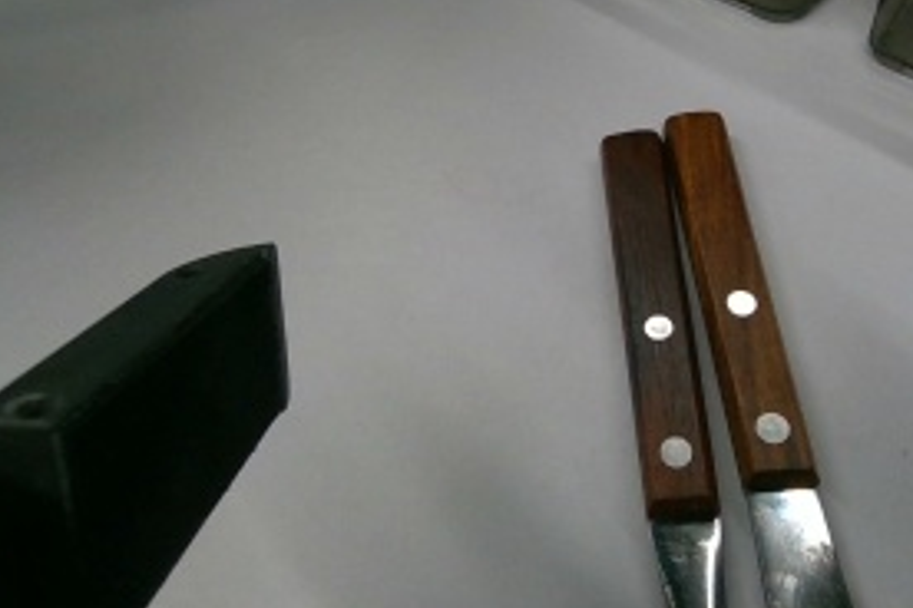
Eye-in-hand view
1. Let's figure out how wide the wooden handle at (x=669, y=414) is. In millimeters, please. No need to be exact.
12 mm
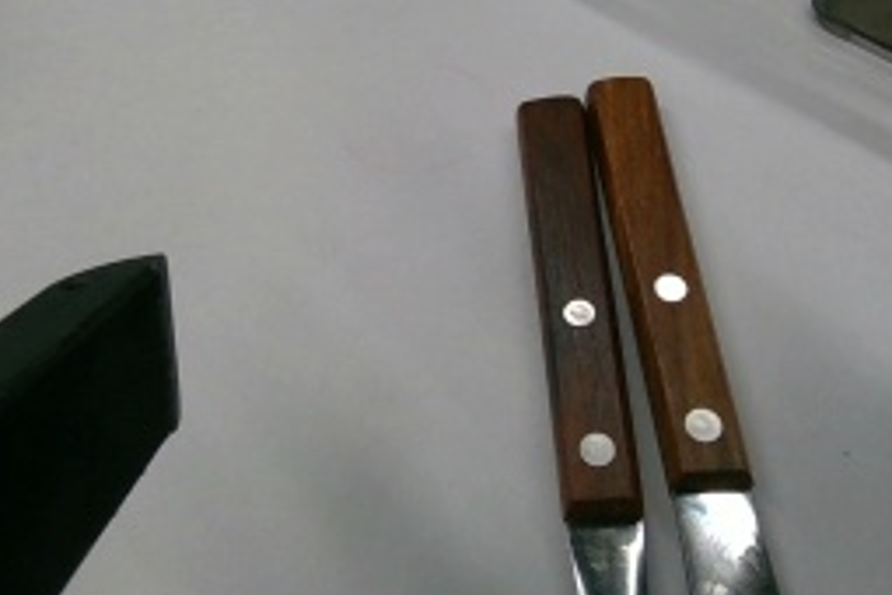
2. Let's figure out how wide the handle at (x=592, y=442) is. In millimeters, please. No need to be exact.
13 mm
